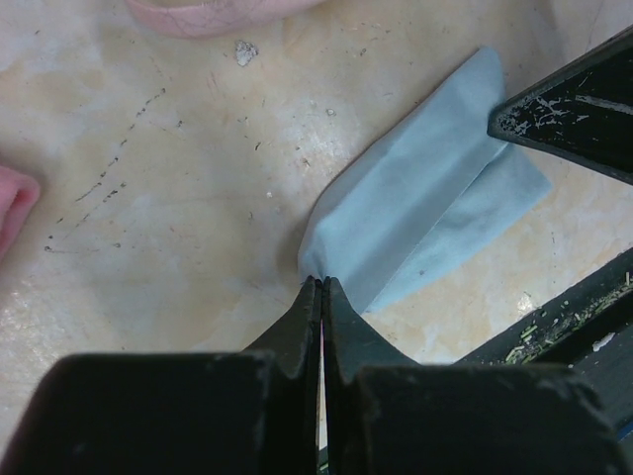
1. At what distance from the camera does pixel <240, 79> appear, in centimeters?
It's 14.3 cm away.
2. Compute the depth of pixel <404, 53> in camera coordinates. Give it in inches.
6.4 in.
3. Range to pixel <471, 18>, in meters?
Depth: 0.171 m.
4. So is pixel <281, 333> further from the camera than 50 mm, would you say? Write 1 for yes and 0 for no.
1
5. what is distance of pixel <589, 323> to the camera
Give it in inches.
Estimated at 9.4 in.
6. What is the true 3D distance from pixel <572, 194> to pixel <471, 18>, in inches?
My estimate is 4.1 in.
